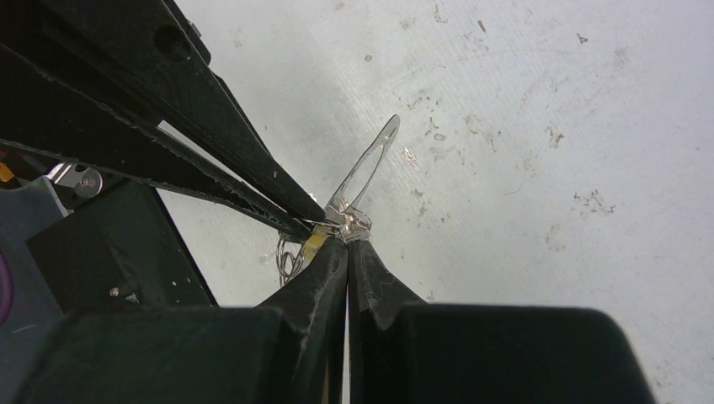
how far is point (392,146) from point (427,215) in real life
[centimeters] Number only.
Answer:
7.2
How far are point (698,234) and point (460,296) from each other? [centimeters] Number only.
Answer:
22.1
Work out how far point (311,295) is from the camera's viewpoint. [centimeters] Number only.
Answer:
8.6
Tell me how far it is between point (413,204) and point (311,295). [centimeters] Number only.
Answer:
26.1
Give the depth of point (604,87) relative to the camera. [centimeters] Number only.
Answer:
33.3
